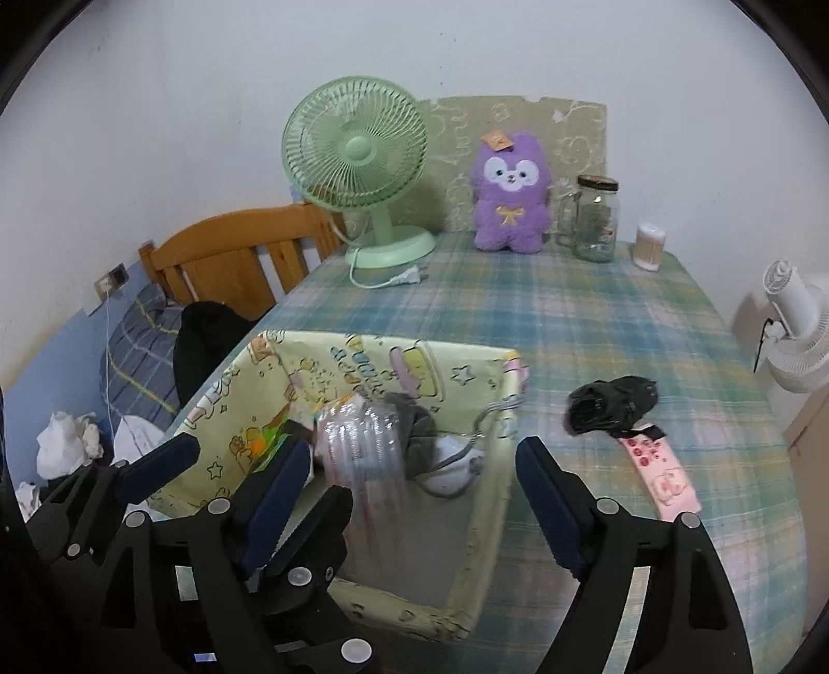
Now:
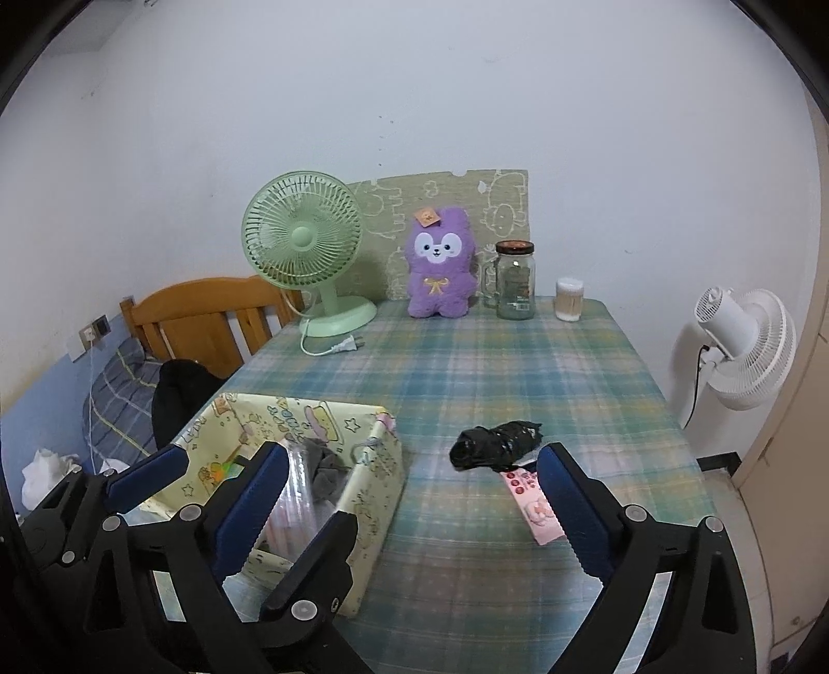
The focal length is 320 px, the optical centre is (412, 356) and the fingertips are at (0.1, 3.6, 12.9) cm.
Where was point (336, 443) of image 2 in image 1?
[431, 399]
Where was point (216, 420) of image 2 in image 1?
[254, 370]
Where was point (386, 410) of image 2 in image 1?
[518, 355]
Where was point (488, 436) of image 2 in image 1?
[616, 393]
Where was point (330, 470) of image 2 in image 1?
[426, 439]
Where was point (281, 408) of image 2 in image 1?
[352, 350]
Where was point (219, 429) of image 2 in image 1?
[258, 382]
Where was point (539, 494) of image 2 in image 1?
[665, 466]
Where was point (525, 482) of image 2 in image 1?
[648, 452]
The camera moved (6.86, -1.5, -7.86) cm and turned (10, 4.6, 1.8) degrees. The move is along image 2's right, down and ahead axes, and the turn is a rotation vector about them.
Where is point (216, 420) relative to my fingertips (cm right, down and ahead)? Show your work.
Same point in image 1: (254, 370)
Lens distortion: too large to triangulate
Depth ≈ 28.8 cm
Right of the camera ≈ -20.7 cm
Down from the camera ≈ 6.7 cm
Offset = (right, down, depth) - fingertips = (-20.7, 6.7, 28.8) - (0.1, 3.6, 12.9) = (-20.8, 3.1, 15.9) cm
Would the fingertips close on that exact spot? no
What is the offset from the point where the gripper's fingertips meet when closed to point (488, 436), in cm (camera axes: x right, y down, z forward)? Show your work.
Same point in image 1: (616, 393)
Lens distortion: too large to triangulate
Depth ≈ 28.8 cm
Right of the camera ≈ 7.2 cm
Down from the camera ≈ 7.4 cm
Offset = (right, down, depth) - fingertips = (7.2, 7.4, 28.8) - (0.1, 3.6, 12.9) = (7.1, 3.8, 15.9) cm
Would the fingertips close on that exact spot? no
